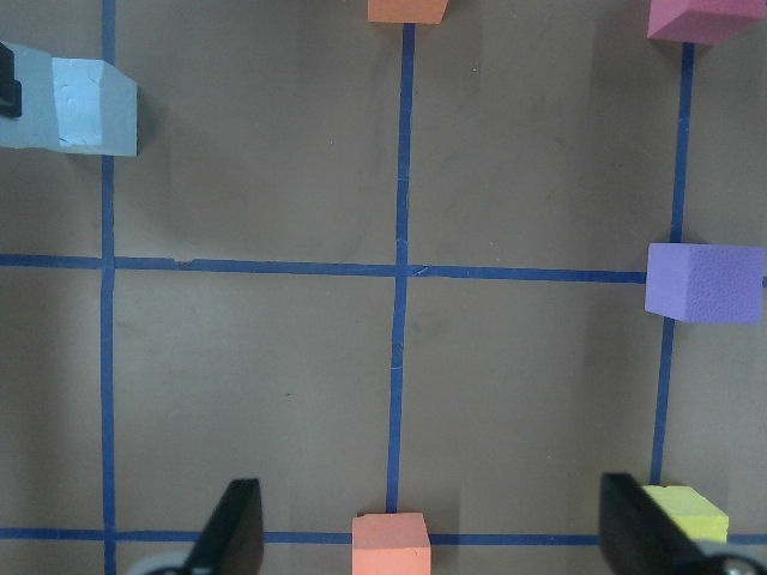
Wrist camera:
Q1. Say whether the arm needs to shift left or right to align with the magenta cube at (680, 20). Format: JSON
A1. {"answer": "right"}

Q2. How far is the orange cube at (390, 544) laterally from where the fingertips are (millimeters)? Format: JSON Use signs: + is right.
A2. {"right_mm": -10}

Q3. Left or right of the gripper: the purple cube at (699, 284)? Format: JSON
A3. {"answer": "right"}

Q4. How much approach distance remains between the fingertips and the purple cube at (699, 284) (millimeters)? Format: JSON
A4. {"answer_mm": 267}

